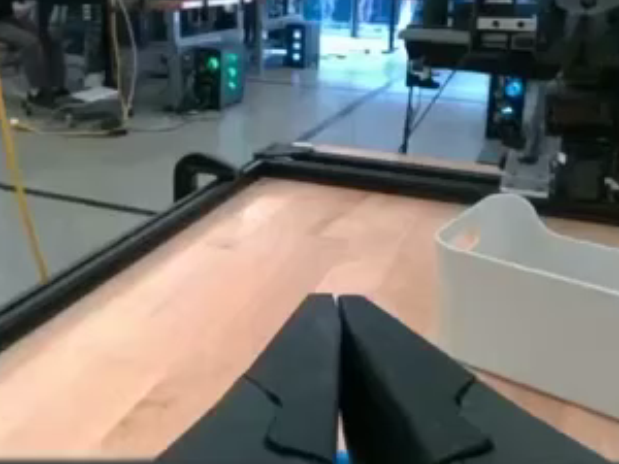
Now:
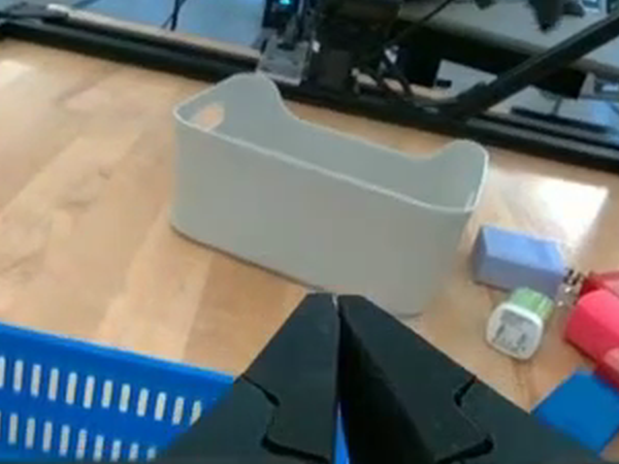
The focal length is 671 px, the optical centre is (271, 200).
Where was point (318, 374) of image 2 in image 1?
on the gripper
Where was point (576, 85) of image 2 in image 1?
out of view
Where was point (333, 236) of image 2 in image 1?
[617, 358]
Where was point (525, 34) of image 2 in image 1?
out of view
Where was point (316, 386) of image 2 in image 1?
on the gripper
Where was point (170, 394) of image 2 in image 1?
out of view
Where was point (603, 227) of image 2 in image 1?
out of view
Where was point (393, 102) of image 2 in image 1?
out of view
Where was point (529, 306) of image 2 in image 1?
out of view
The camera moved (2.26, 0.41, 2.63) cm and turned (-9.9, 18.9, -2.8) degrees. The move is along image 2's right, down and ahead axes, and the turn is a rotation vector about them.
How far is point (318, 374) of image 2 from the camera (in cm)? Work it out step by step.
Match in image 1: it moves with the camera, so can't triangulate
Depth by eye: about 7.6 cm
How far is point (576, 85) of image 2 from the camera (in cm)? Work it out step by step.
Match in image 1: out of view, so can't triangulate
Depth by eye: about 94.9 cm
